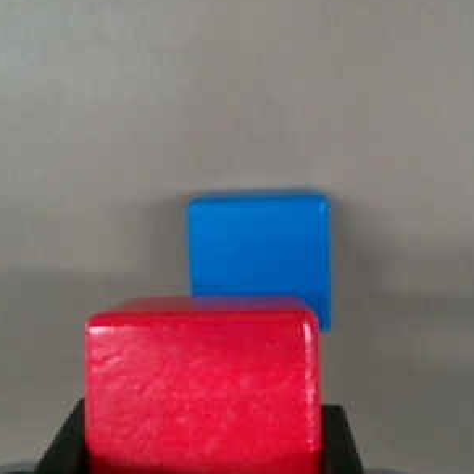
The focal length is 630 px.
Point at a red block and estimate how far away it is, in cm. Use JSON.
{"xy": [200, 384], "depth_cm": 13.4}
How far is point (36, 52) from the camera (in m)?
0.264
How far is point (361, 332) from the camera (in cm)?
27.3
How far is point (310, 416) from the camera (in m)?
0.133
